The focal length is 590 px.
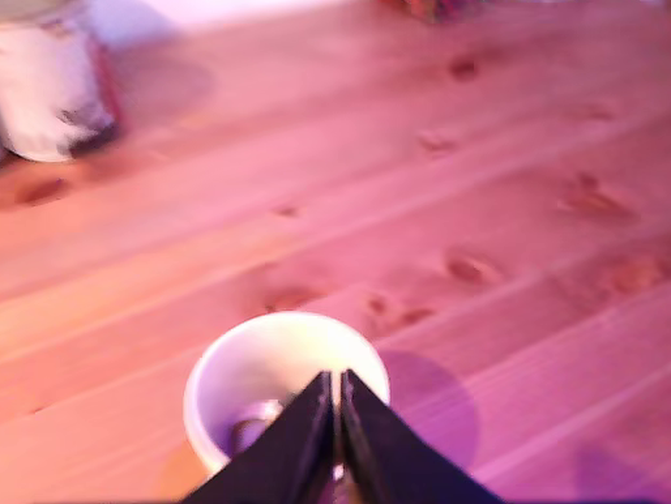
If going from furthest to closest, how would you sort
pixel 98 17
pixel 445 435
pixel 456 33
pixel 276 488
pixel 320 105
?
pixel 456 33 > pixel 98 17 > pixel 320 105 > pixel 445 435 > pixel 276 488

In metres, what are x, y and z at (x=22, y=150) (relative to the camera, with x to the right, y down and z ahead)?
(-0.250, -0.081, 0.465)

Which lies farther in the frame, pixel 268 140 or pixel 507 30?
pixel 507 30

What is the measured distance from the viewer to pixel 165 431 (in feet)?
1.01

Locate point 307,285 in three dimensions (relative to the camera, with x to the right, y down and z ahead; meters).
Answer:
(-0.018, 0.022, 0.385)

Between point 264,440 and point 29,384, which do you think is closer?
point 264,440

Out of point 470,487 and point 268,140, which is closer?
point 470,487

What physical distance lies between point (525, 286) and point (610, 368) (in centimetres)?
7.1

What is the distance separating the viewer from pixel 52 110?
43.9 centimetres

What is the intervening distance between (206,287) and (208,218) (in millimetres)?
69

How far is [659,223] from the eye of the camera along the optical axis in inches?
17.11

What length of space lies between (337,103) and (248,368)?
0.34m

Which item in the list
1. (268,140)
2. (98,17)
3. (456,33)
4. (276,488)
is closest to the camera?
(276,488)

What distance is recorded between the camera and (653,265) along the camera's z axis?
0.41 m

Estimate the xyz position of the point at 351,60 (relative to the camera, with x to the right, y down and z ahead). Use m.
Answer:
(0.016, -0.196, 0.608)

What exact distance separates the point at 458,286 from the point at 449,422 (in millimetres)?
100

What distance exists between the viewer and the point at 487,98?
55.8 centimetres

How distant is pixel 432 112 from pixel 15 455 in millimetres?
419

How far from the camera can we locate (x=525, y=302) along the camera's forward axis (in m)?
0.38

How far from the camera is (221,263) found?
39.8 cm

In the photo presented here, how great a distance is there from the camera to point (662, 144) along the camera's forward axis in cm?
50.7

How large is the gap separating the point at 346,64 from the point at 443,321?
33.8 centimetres

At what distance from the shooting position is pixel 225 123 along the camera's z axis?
52.3cm
